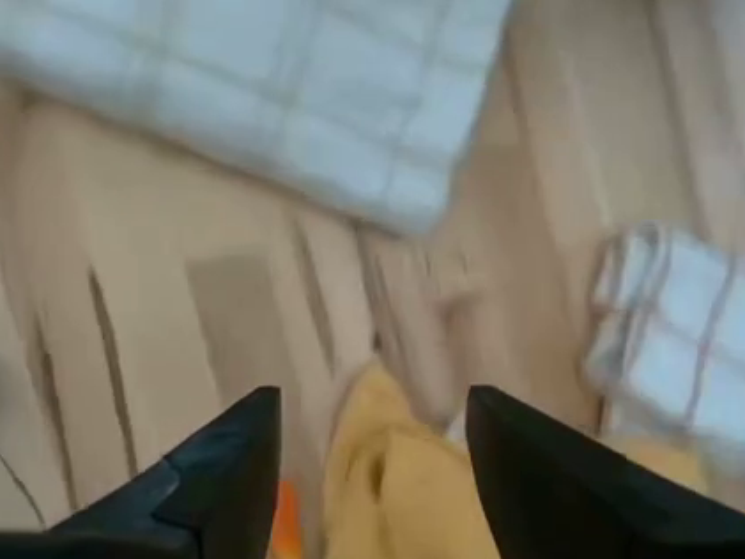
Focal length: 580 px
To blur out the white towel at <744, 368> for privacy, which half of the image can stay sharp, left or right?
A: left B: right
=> A
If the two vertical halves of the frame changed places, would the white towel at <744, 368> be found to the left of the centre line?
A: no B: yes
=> B
